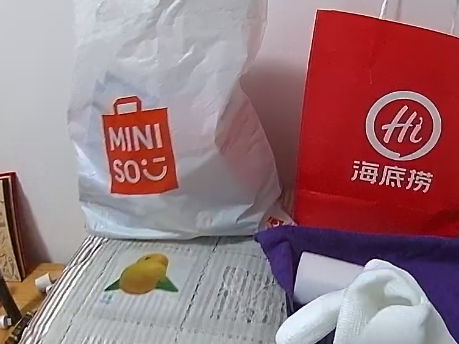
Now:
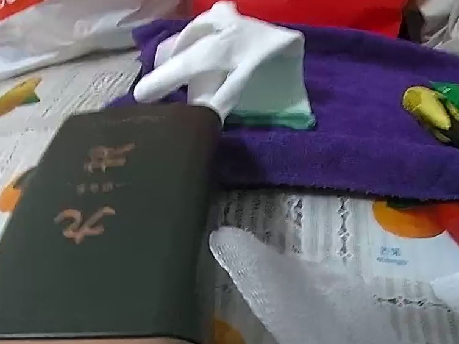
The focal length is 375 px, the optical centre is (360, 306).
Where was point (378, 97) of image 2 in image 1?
[456, 309]
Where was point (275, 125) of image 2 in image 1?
out of view
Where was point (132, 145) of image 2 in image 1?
out of view
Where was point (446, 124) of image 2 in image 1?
out of view
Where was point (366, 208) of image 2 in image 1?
out of view
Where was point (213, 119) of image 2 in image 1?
out of view
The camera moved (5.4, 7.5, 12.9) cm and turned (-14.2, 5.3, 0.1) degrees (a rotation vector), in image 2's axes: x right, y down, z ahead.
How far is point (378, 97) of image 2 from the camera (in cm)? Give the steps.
In image 1: (456, 309)
Lens distortion: too large to triangulate
Depth: about 28.0 cm
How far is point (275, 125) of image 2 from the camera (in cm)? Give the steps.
In image 1: out of view, so can't triangulate
Depth: about 22.2 cm
